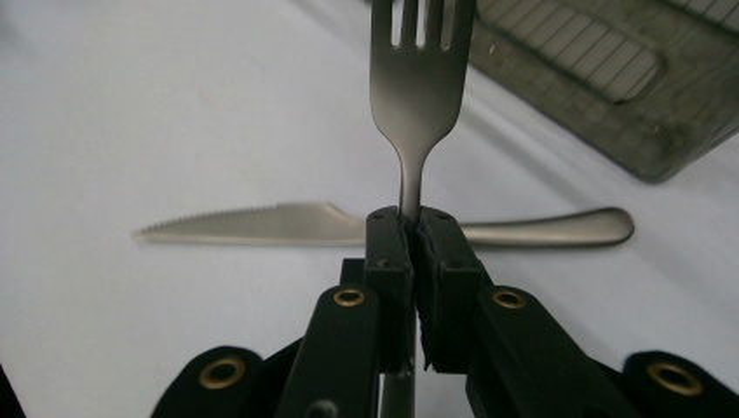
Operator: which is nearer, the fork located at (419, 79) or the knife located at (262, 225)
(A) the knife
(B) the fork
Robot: B
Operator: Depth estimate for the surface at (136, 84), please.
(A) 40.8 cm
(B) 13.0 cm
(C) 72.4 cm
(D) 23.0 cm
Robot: D
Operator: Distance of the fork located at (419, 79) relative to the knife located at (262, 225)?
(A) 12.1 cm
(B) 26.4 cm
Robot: A
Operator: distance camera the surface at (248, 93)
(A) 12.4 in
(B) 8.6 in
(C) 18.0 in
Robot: B
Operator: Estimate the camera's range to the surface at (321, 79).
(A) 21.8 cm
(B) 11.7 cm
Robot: A
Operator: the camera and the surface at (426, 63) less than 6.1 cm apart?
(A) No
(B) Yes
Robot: A
